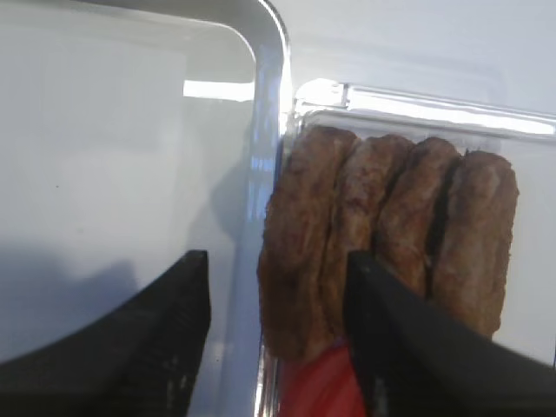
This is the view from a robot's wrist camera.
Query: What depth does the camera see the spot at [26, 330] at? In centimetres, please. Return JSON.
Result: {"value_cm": 18.1}
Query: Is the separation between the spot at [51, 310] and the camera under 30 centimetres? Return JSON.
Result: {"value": true}
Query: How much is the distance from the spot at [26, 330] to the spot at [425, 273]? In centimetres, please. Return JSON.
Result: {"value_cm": 16.5}
